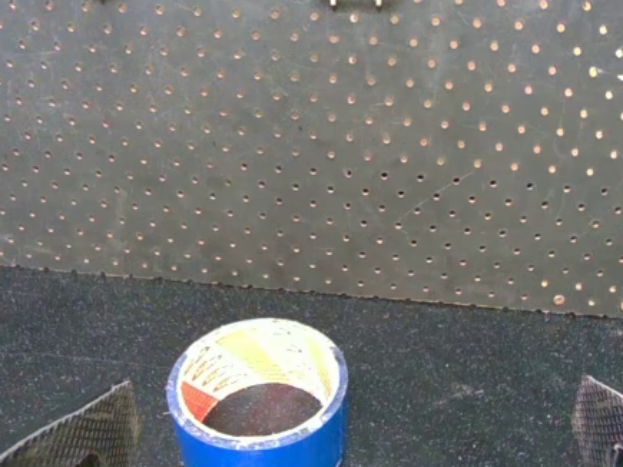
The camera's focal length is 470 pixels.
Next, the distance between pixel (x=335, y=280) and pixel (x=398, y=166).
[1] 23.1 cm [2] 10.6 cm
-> [2]
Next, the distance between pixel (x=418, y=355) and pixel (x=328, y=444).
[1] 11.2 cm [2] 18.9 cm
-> [1]
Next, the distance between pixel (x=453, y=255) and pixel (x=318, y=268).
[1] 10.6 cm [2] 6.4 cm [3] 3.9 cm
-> [1]
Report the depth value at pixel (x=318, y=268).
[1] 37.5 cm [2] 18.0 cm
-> [1]
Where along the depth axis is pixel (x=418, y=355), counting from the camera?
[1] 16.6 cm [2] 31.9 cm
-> [2]
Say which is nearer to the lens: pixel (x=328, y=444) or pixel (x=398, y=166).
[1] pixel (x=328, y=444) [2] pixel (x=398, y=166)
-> [1]
